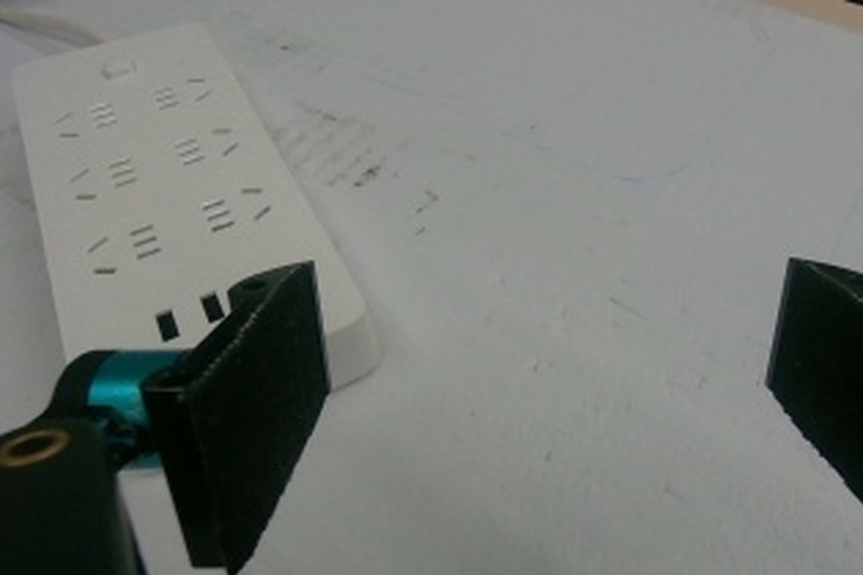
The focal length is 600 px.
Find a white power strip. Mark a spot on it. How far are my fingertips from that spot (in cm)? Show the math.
Where the fingertips would meet: pixel (547, 362), depth ~ 11.2 cm
White power strip: pixel (173, 206), depth ~ 21.5 cm
Forward = object depth - fingertip depth = 21.5 - 11.2 = 10.3 cm
Right of the fingertips ~ -12.7 cm
Down from the fingertips ~ -5.0 cm
Distance = sqrt(forward**2 + right**2 + down**2) = sqrt(10.3**2 + (-12.7)**2 + (-5.0)**2) = 17.1 cm
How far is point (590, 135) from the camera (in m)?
0.289
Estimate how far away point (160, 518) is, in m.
0.178
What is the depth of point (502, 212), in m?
0.257
